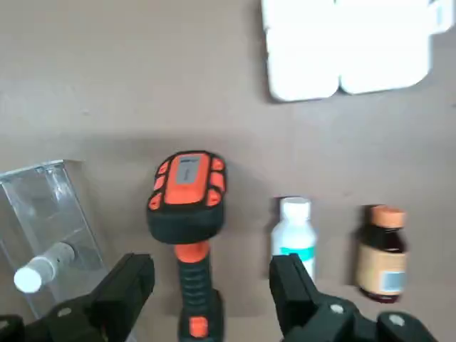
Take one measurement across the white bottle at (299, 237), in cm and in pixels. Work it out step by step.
Real size ≈ 4.4 cm
Edges: (272, 236), (316, 239)
Apparent size = √((316 − 272)² + (239 − 236)²) = 44 px
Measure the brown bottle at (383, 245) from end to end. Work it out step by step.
Real size ≈ 9.9 cm
Edges: (378, 301), (387, 206)
Apparent size = √((387 − 378)² + (301 − 206)²) = 95 px
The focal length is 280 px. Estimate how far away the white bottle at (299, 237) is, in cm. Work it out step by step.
Distance = focal length × real size ÷ apparent size = 280 × 4.4 ÷ 44 = 28.0 cm
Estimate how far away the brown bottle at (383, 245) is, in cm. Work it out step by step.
Distance = focal length × real size ÷ apparent size = 280 × 9.9 ÷ 95 = 29.2 cm
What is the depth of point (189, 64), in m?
0.27
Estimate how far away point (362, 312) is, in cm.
32.0
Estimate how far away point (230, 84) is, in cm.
27.7
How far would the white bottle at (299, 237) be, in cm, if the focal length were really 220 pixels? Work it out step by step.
Distance = focal length × real size ÷ apparent size = 220 × 4.4 ÷ 44 = 22.0 cm
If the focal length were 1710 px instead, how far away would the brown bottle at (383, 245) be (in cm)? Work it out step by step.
Distance = focal length × real size ÷ apparent size = 1710 × 9.9 ÷ 95 = 178.2 cm
